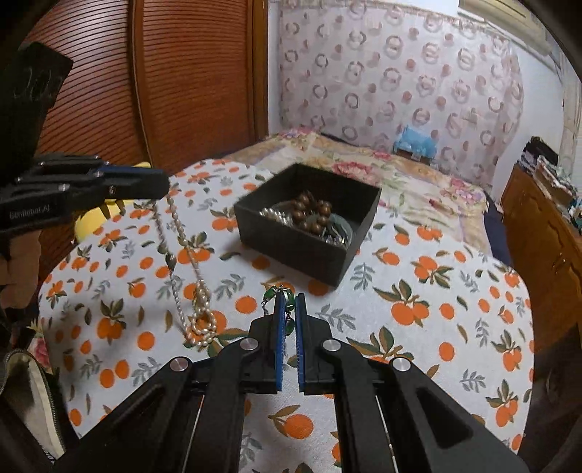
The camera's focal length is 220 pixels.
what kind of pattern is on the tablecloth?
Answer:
it has a print of orange fruit or flowers with leafy sprigs on a white background.
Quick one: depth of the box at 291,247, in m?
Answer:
0.219
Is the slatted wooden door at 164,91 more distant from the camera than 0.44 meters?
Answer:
yep
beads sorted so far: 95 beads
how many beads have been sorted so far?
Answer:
95 beads have been sorted so far.
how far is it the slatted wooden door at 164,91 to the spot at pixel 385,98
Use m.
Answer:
1.710
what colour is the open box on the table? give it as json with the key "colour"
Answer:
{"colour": "black"}
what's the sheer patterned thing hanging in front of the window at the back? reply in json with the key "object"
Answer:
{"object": "curtain"}
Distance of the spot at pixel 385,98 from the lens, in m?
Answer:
1.502
